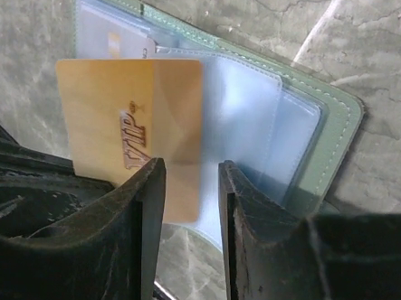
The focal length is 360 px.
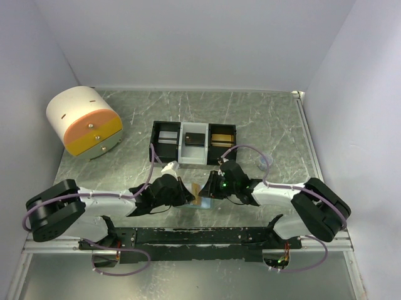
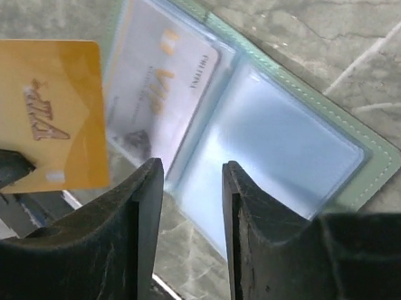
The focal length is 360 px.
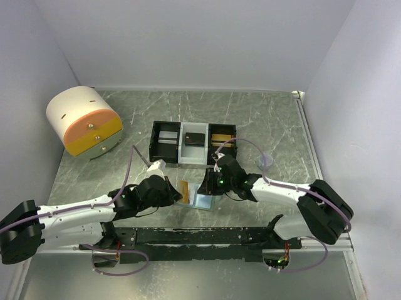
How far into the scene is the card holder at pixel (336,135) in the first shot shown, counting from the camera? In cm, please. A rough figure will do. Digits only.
12

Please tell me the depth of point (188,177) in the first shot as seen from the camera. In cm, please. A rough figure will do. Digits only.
17

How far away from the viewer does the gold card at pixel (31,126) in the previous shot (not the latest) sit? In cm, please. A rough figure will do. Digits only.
16

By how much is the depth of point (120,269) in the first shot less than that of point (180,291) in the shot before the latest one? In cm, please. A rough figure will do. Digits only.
17

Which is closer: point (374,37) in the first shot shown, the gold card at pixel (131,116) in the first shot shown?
point (374,37) in the first shot shown

